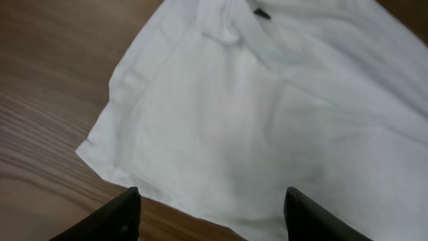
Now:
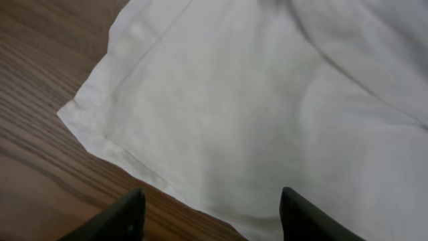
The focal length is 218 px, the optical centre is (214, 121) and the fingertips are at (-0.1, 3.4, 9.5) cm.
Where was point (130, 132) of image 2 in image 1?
[135, 160]
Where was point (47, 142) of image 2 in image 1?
[70, 175]
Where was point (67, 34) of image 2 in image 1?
[76, 89]
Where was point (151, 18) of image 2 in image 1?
[140, 68]
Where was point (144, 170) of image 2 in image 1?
[150, 189]
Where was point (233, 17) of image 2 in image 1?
[205, 59]
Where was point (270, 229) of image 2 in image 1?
[265, 228]
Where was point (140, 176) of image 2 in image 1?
[147, 194]
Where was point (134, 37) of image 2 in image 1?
[128, 86]
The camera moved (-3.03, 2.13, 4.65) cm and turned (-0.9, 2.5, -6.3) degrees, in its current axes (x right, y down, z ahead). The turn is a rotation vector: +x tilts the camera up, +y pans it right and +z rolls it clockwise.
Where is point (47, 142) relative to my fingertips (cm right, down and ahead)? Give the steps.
In image 1: (70, 175)
Lens distortion: small
Corrected for the turn = (70, 175) rotated by (0.9, -2.5, 6.3) degrees = (51, 156)
Shift in y = 156 - 142 = 14 px
Pixels from centre = 156 - 121 = 35 px
Depth = (focal length · move down - pixels from centre · move ahead) / shift = (218 · 2.13 - 35 · 4.65) / 14 = (464.34 - 162.75) / 14 = 301.59 / 14 = 21.5 cm
Right of the camera ≈ -16.8 cm
Down from the camera ≈ 2.1 cm
From the fingertips = (right, down, depth) - fingertips = (-16.8, 2.1, 21.5) - (-0.1, 3.4, 9.5) = (-16.7, -1.3, 12.0) cm
Between the fingers? no
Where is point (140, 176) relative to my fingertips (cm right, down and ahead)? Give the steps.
In image 1: (147, 194)
Lens distortion: small
Corrected for the turn = (147, 194) rotated by (0.9, -2.5, 6.3) degrees = (129, 183)
Shift in x = 129 - 140 = -11 px
Pixels from centre = 129 - 214 = -85 px
Depth = (focal length · move right - pixels from centre · move ahead) / shift = (218 · (-3.03) - (-85) · 4.65) / (-11) = (-660.54 - (-395.25)) / (-11) = -265.29 / (-11) = 24.1 cm
Right of the camera = (x - centre x) · depth / focal length = (140 - 214) · 24.1 / 218 = -8.2 cm
Down from the camera = (y - centre y) · depth / focal length = (176 - 121) · 24.1 / 218 = 6.1 cm
From the fingertips = (right, down, depth) - fingertips = (-8.2, 6.1, 24.1) - (-0.1, 3.4, 9.5) = (-8.1, 2.7, 14.6) cm
Between the fingers? no
